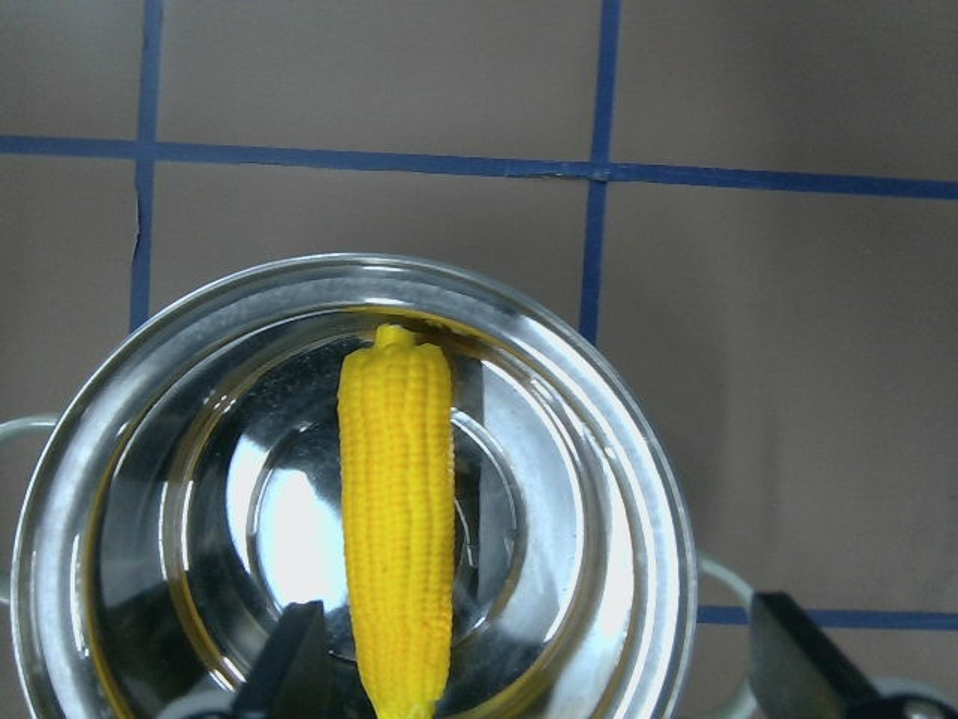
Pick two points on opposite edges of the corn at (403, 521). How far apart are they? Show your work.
Real size ≈ 4.5 cm
Opposite edges: (343, 523), (452, 520)
Size in pixels = √((452 − 343)² + (523 − 520)²) = 109 px
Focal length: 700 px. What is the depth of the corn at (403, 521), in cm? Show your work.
Depth = focal length × real size ÷ size in pixels = 700 × 4.5 ÷ 109 = 28.9 cm
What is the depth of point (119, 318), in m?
0.372
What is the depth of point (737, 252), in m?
0.376
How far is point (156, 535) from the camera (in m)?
0.294
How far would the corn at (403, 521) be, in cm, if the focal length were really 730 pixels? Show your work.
Depth = focal length × real size ÷ size in pixels = 730 × 4.5 ÷ 109 = 30.1 cm
